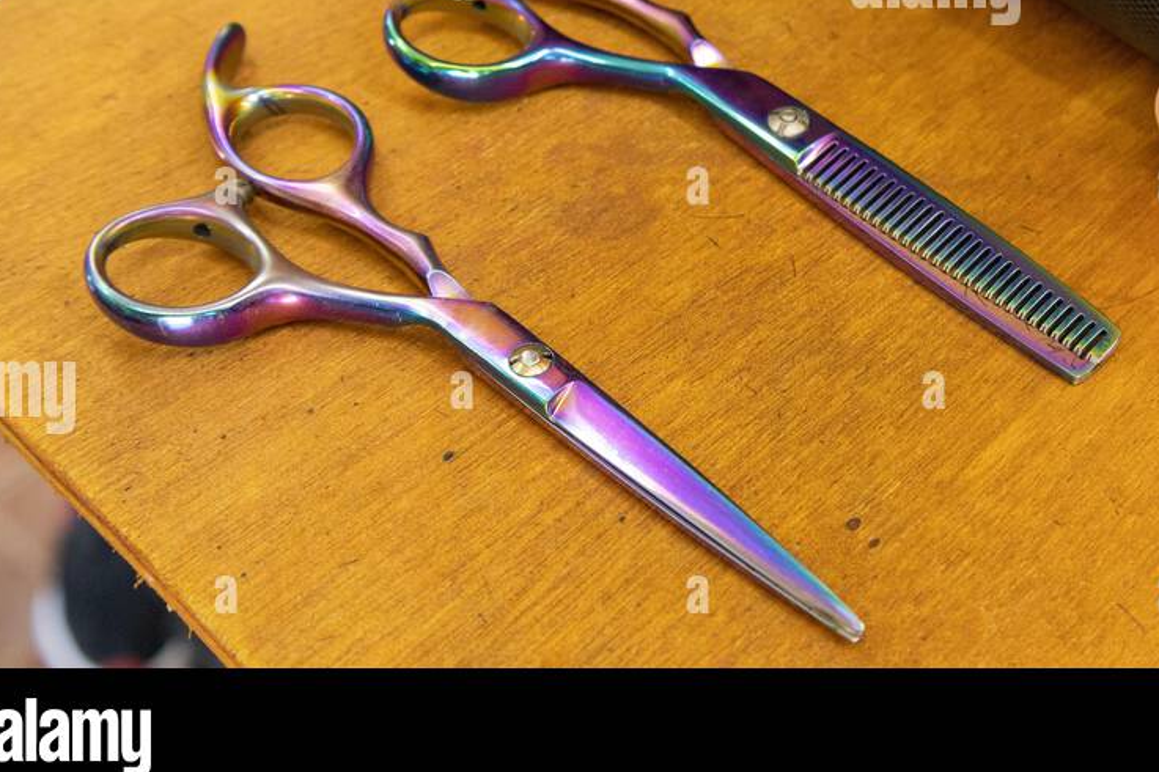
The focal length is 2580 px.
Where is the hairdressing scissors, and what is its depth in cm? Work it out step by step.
Location: (433, 307)
Edges: (164, 203), (862, 626)
Span in pixels = sqrt((862 - 164)^2 + (626 - 203)^2) = 816 px
True span ≈ 14.2 cm
Distance = focal length * true span / span in pixels = 2580 * 14.2 / 816 = 44.9 cm
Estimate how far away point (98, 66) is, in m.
0.502
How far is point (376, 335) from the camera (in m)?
0.461
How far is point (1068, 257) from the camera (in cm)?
47.6
